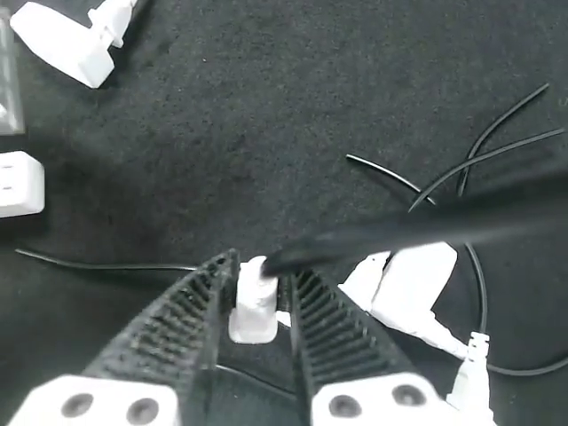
(1) Would you say the point at (432, 410) or the point at (201, 309) is farther from the camera?
Solution: The point at (201, 309)
(2) How far from the point at (269, 211) is the point at (113, 382)? (in cm) A rough figure will do.
Solution: About 16 centimetres
(3) For the point at (95, 378) and the point at (273, 47), which is farther from the camera?
Solution: The point at (273, 47)
(4) Please identify which of the point at (269, 211) and the point at (113, 382) is nearest the camera.
Solution: The point at (113, 382)
